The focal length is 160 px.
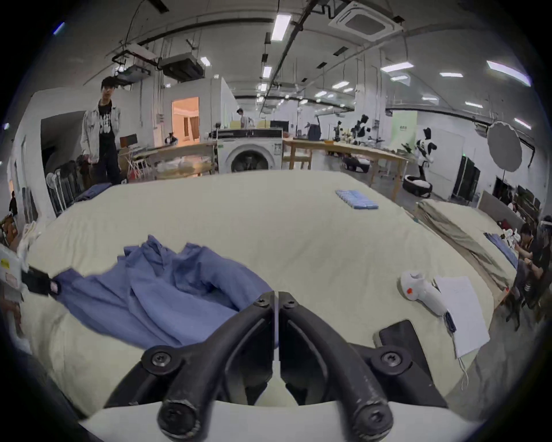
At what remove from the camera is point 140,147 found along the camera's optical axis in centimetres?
370.7

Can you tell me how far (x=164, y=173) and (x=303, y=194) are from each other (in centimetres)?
175.9

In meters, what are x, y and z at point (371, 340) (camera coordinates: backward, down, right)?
(-0.181, 0.187, 0.149)

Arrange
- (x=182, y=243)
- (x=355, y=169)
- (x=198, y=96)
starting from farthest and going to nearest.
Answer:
(x=198, y=96) > (x=355, y=169) > (x=182, y=243)

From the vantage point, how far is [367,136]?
3.356 meters

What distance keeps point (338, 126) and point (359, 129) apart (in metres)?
2.473

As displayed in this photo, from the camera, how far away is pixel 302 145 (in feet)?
4.692

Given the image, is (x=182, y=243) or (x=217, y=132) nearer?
(x=182, y=243)

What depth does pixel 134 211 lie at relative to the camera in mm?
497

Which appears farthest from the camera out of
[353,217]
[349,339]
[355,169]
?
[355,169]

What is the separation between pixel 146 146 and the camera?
4.231 metres

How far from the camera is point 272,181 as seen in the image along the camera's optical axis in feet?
2.611

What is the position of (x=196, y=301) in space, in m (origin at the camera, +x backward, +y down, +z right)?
(-0.235, 0.136, -0.135)

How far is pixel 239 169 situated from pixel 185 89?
5.962m

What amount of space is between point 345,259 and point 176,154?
66.78 inches

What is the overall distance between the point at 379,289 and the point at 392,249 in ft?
0.535

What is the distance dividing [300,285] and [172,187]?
2.592 feet

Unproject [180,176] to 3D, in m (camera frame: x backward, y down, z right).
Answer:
(-1.468, -0.463, -0.988)

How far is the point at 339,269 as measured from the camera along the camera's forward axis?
31.8cm

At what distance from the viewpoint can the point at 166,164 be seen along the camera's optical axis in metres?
1.765

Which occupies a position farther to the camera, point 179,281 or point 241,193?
point 241,193

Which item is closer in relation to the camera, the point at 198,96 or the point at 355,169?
the point at 355,169

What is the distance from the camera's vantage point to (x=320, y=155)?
20.294 feet
